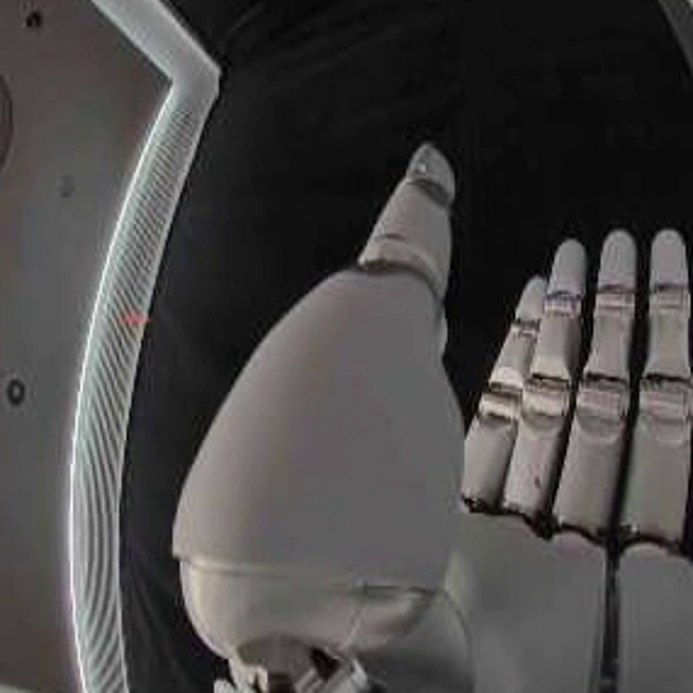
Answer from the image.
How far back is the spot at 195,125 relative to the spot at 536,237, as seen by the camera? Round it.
I'd say 80 cm.
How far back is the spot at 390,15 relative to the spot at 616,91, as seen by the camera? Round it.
I'd say 39 cm.
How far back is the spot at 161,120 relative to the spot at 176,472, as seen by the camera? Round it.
I'd say 22 cm.
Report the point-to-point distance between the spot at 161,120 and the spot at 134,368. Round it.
About 83 cm, straight-line.
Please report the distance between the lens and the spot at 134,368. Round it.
The spot at 134,368 sits about 126 cm away.
